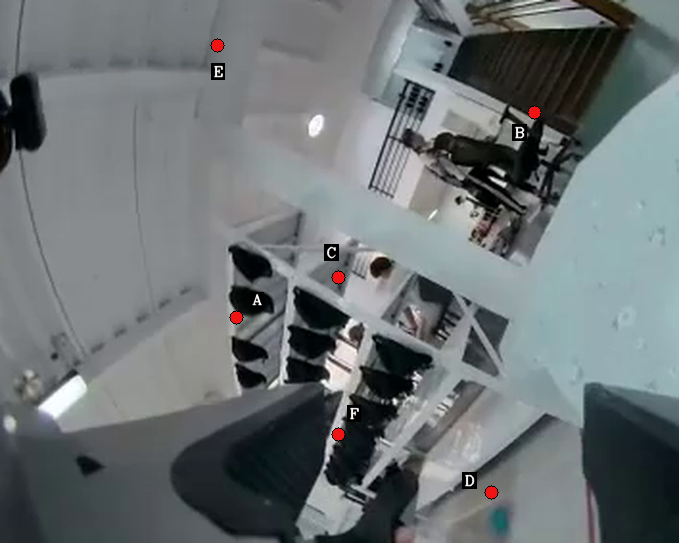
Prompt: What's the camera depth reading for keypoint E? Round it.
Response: approx. 6 ft

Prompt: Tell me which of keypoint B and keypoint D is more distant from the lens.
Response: keypoint B

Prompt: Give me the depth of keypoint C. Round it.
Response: approx. 6 ft

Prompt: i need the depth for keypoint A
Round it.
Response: approx. 6 ft

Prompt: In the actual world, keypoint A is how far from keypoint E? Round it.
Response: approx. 6 ft

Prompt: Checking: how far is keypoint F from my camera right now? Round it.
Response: approx. 6 ft

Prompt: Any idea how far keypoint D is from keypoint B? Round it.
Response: approx. 11 ft

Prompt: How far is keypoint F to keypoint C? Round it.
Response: approx. 3 ft

